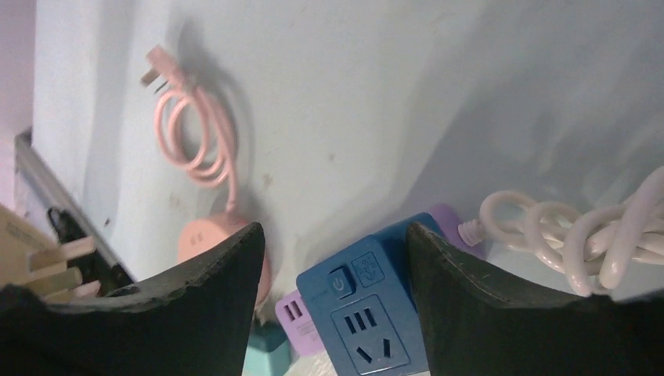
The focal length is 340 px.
est. distance point (379,99) to point (420,162) (centimetres) = 5.1
closest between the blue cube socket @ (369,314) and point (420,162) = blue cube socket @ (369,314)
camera-nearest of point (341,298) and point (215,333) = point (215,333)
point (257,173) vs point (379,99) nearer camera = point (379,99)
depth reading for point (196,135) (centimetres) = 33.4
depth of point (206,233) (centimetres) = 30.6
est. distance the blue cube socket @ (369,314) to point (257,173) (centimetres) = 18.7
